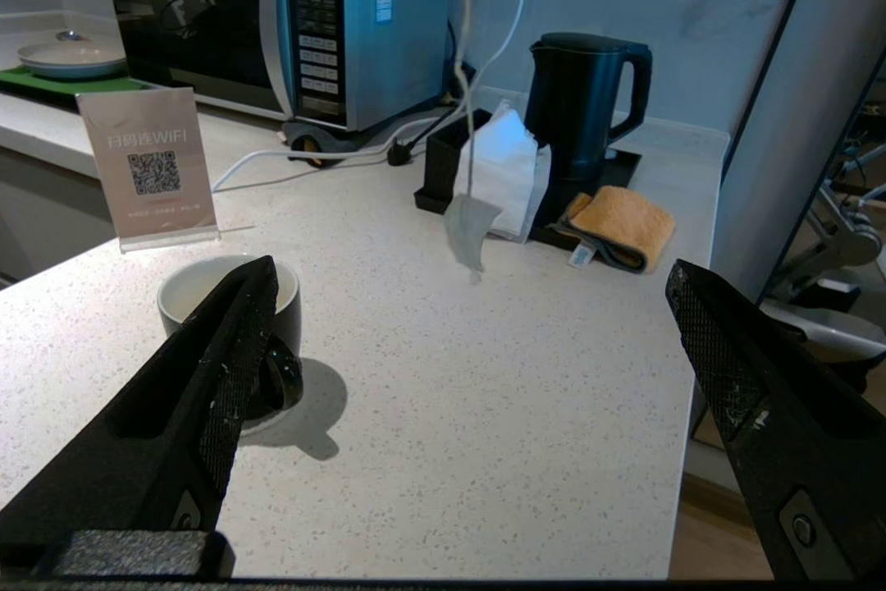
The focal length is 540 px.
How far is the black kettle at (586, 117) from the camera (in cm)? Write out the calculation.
Real span ≈ 19.1 cm
Endpoints: (582, 179), (592, 35)
Span in pixels = √((592 - 582)² + (179 - 35)²) = 144 px
Distance from the camera = focal length · real span / span in pixels = 540 · 19.1 / 144 = 71.6 cm
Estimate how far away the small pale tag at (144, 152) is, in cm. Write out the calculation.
Real span ≈ 15.6 cm
Endpoints: (134, 91), (161, 245)
Span in pixels = √((161 - 134)² + (245 - 91)²) = 156 px
Distance from the camera = focal length · real span / span in pixels = 540 · 15.6 / 156 = 54.0 cm
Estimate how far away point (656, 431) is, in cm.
40.6
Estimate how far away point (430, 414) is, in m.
0.40
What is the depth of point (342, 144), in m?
0.80
